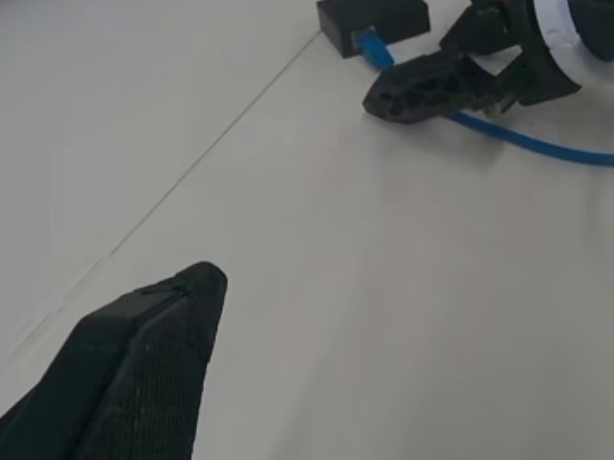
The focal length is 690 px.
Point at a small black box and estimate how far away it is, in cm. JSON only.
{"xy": [390, 9], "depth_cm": 39.3}
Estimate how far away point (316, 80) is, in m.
0.378
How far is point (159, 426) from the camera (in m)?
0.077
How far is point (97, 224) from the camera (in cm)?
31.1
